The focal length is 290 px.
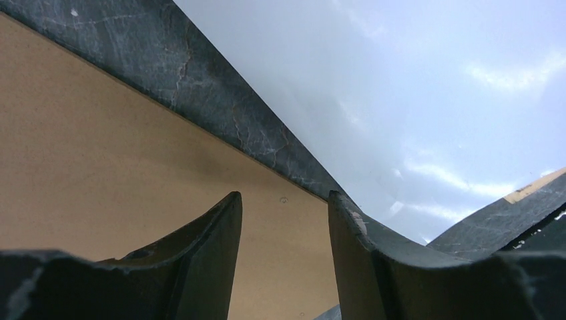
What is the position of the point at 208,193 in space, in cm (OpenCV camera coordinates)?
(-4.6, 1.9, 16.9)

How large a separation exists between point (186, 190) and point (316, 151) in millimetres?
78

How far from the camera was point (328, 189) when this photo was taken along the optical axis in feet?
0.57

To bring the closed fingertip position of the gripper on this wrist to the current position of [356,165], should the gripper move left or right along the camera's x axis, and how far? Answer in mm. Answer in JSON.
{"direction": "right", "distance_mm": 41}

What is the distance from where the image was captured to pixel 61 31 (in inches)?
4.64

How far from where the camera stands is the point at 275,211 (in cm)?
17.8

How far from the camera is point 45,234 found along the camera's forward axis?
0.19m

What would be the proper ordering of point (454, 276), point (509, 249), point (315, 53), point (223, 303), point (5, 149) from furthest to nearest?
point (509, 249) > point (5, 149) > point (315, 53) > point (223, 303) > point (454, 276)

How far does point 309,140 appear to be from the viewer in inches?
6.03

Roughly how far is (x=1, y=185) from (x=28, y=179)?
0.02 meters

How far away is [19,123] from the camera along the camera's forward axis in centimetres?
13.9

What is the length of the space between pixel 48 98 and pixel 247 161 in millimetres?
97

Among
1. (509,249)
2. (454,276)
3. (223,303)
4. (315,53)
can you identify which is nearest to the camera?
(454,276)

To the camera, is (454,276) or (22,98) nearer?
(454,276)

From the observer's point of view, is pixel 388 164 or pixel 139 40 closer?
pixel 139 40

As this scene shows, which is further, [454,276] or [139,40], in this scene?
[139,40]

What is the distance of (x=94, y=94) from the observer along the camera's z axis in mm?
132

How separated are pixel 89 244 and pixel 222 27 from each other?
17.2 cm

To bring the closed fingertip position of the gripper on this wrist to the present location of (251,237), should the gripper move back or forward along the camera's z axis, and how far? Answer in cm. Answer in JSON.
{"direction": "forward", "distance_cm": 4.2}

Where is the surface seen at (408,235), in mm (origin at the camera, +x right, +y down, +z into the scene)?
(84, 52, 198)

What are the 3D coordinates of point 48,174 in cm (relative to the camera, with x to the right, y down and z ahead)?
(-13.3, 0.7, 15.8)

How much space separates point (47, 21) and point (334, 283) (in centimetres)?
23.0

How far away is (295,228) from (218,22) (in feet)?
0.41

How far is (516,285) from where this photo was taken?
0.103 feet

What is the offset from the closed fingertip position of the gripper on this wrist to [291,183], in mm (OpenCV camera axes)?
(4, -5, 17)

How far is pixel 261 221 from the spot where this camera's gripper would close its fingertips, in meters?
0.04

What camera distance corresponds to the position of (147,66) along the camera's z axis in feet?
0.42
